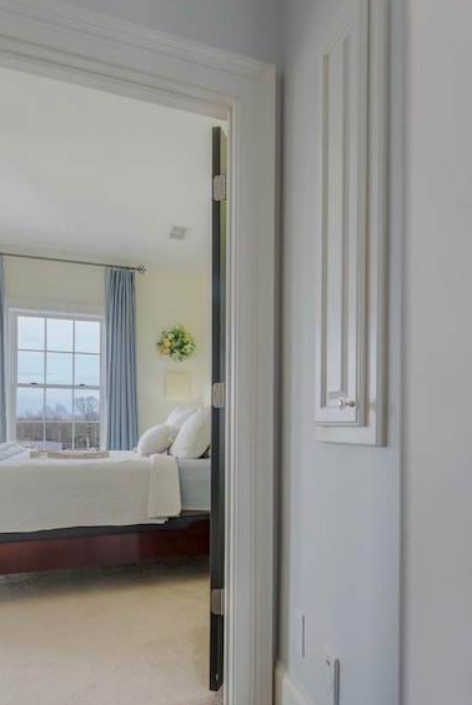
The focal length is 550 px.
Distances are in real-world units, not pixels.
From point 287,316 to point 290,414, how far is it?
1.10 ft

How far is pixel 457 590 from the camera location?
1.07 metres

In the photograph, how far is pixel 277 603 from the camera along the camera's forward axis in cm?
180

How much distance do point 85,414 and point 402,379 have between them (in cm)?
535

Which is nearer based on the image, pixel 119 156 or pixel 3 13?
pixel 3 13

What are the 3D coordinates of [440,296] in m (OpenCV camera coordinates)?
(0.43, -0.11, 1.14)

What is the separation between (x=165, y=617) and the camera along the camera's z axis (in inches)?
107

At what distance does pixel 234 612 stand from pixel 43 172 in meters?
3.64

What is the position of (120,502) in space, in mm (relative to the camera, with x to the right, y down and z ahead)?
(-702, 930, 3304)

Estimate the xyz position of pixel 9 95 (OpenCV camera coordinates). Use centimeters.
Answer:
(-120, -134, 332)

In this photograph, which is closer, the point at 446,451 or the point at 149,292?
the point at 446,451

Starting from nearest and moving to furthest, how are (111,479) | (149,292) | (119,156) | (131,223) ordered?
(111,479), (119,156), (131,223), (149,292)

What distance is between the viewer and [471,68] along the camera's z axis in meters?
1.24

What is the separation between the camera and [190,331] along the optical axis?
21.2 feet

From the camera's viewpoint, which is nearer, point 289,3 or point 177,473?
point 289,3

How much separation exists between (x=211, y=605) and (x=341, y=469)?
940 millimetres

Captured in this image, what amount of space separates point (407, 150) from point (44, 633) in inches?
100

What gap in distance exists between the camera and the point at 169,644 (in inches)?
92.0

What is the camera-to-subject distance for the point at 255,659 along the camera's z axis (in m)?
1.74

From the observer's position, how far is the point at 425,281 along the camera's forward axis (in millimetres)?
1134

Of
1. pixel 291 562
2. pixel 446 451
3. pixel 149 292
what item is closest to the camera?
pixel 446 451

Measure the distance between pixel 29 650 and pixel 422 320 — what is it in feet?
7.35

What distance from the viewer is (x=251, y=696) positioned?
1.72 meters
